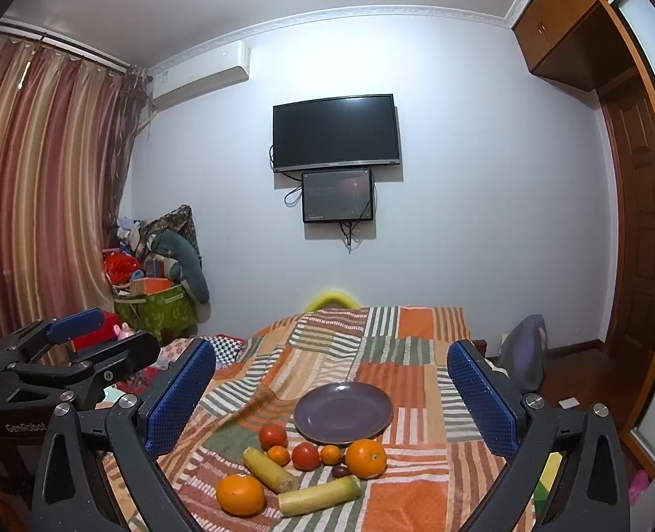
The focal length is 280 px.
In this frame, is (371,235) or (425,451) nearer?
(425,451)

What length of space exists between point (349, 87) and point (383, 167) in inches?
22.52

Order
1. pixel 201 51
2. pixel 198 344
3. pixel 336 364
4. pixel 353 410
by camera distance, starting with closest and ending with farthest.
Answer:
1. pixel 198 344
2. pixel 353 410
3. pixel 336 364
4. pixel 201 51

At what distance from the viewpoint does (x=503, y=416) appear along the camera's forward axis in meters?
0.064

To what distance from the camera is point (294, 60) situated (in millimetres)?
1469

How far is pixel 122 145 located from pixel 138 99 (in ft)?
1.474

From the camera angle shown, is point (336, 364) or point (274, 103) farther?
point (274, 103)

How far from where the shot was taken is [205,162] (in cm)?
167.8

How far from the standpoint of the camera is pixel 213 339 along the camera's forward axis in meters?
1.086

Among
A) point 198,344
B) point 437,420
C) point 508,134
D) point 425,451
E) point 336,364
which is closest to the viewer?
point 198,344

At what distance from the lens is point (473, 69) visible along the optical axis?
1.268 metres

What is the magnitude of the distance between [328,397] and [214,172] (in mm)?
1639

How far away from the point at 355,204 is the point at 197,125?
131.2cm

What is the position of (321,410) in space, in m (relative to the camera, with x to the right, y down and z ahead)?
(-0.014, 0.291, 0.503)

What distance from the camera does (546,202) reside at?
1.314m

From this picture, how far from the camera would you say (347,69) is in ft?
4.673

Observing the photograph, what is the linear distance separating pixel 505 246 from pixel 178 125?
2428 mm

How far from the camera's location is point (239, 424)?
461 millimetres

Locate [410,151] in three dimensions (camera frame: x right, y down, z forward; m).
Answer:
(0.478, -0.661, 1.444)

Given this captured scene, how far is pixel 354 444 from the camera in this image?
0.347m

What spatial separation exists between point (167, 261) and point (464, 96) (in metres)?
2.165

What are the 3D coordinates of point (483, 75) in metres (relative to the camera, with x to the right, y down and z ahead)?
(1.018, -1.251, 1.262)
